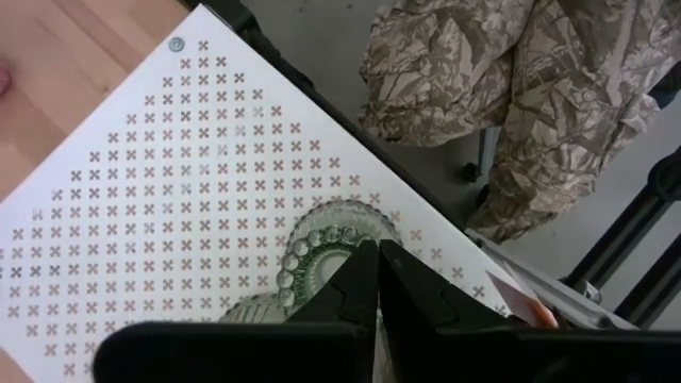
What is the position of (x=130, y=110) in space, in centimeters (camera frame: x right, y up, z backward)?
(-13.8, 5.5, -22.0)

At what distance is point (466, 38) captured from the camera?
57.2 cm

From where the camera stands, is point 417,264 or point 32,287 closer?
point 417,264

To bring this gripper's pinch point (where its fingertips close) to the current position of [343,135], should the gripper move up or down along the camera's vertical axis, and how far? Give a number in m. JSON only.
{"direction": "up", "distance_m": 0.056}

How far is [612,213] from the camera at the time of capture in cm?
119.5

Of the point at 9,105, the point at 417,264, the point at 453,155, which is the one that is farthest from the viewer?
the point at 453,155

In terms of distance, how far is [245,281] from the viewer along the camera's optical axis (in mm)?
208

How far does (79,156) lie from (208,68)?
9.9 cm

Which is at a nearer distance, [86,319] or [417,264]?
[417,264]

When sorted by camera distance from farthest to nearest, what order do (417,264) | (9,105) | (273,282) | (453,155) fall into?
1. (453,155)
2. (9,105)
3. (273,282)
4. (417,264)

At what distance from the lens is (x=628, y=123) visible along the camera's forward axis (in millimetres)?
584

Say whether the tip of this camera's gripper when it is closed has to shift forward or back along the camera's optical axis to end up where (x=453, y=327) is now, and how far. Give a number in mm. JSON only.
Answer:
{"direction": "back", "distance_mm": 53}

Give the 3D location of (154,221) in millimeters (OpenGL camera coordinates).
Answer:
(-118, -16, -213)

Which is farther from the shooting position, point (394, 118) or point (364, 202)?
point (394, 118)

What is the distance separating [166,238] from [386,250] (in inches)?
6.65

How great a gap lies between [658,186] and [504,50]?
0.337 metres

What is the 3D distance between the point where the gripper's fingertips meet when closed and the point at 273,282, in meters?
0.114

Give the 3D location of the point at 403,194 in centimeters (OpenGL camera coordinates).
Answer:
(3.7, 0.1, -21.2)

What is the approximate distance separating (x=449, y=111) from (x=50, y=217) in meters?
0.571

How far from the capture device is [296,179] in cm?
21.5

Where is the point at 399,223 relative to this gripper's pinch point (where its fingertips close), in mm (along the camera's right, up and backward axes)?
(24, 2, -100)

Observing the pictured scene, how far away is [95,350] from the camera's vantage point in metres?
0.205

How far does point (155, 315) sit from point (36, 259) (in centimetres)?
8.3

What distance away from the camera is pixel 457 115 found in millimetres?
624

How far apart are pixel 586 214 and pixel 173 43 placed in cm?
137.9

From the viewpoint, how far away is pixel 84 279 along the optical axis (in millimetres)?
210

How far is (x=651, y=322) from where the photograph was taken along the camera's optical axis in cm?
34.8
